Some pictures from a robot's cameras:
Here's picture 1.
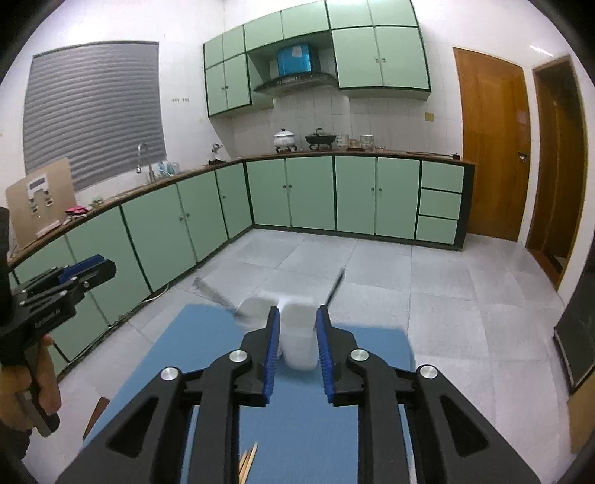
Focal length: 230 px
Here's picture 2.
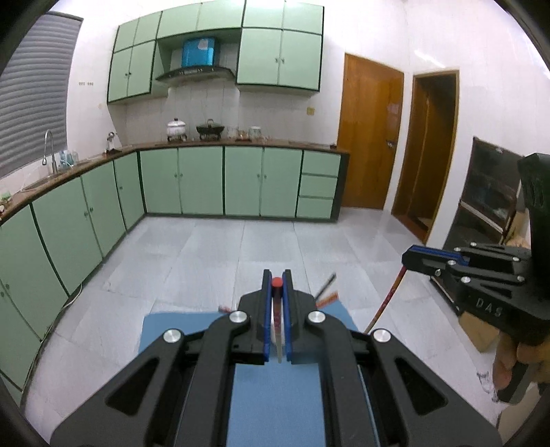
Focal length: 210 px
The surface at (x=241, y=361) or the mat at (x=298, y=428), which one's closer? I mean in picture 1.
The surface at (x=241, y=361) is nearer.

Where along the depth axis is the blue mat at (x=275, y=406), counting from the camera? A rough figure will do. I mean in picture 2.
Estimated at 0.3 metres.

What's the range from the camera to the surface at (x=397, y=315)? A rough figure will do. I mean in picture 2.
About 1.1 metres.

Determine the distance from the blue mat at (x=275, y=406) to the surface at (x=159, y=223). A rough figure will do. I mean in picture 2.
About 2.1 metres apart.

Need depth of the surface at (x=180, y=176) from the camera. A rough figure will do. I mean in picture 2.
I'd say 1.9 metres.

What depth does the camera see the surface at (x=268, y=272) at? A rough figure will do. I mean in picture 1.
Looks like 1.7 metres.

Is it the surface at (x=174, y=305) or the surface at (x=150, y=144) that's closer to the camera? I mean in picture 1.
The surface at (x=174, y=305) is closest.

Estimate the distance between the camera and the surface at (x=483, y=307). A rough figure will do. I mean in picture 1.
Its depth is about 1.1 metres.

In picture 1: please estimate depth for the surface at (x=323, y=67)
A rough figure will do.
Its depth is about 1.9 metres.

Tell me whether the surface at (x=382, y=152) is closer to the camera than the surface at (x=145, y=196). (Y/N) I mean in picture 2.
N

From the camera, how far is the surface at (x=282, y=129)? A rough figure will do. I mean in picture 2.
2.3 metres or so.

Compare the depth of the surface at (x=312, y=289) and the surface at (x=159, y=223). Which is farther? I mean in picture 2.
The surface at (x=159, y=223), by depth.

